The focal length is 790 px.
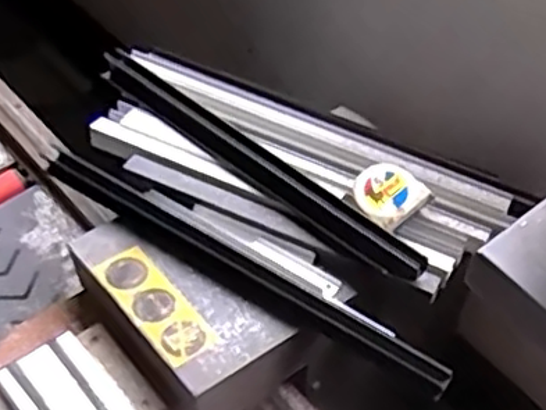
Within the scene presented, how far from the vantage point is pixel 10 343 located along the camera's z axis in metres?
0.827

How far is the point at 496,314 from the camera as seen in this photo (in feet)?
3.395

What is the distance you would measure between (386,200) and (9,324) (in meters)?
0.424

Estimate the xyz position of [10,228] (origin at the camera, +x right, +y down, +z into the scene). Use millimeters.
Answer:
(-302, 31, 979)

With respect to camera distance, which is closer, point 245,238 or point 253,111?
point 245,238

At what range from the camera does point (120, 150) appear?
90.3 centimetres

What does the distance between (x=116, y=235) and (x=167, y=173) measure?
8.9 cm

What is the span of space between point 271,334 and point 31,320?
10.98 inches

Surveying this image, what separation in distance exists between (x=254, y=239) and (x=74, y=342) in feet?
0.651

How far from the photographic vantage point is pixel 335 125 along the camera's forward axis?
0.916 meters

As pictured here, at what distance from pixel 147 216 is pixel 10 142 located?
0.324 meters

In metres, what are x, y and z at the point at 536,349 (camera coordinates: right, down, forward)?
(0.367, 0.200, 1.053)

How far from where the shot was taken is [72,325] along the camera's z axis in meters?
0.820

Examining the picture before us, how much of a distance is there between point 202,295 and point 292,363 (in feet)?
0.366

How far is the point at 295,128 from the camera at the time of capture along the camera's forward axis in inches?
36.49

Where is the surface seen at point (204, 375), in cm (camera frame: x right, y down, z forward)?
(-6.1, 15.4, 71.3)

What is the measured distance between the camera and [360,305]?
0.788 meters

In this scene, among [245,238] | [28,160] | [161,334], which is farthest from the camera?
[28,160]

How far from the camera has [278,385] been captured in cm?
79.3

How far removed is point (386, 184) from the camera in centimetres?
79.4

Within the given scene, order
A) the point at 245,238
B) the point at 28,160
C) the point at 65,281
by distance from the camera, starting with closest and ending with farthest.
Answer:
the point at 245,238 → the point at 65,281 → the point at 28,160

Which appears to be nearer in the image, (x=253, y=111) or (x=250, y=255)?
(x=250, y=255)

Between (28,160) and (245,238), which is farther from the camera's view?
(28,160)
